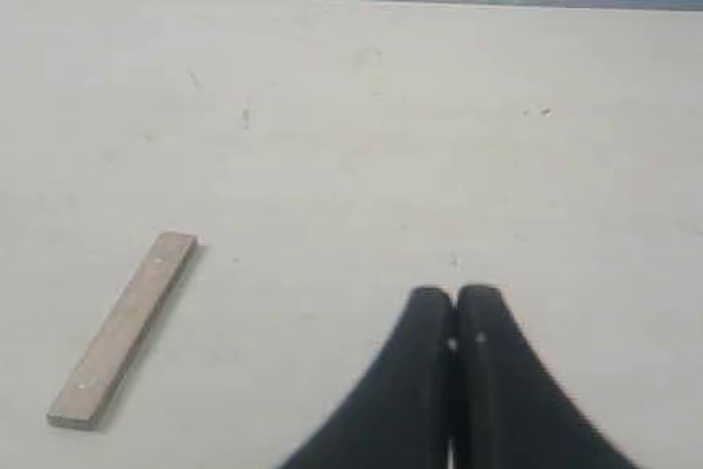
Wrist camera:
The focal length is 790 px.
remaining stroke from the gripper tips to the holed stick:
0.201 m
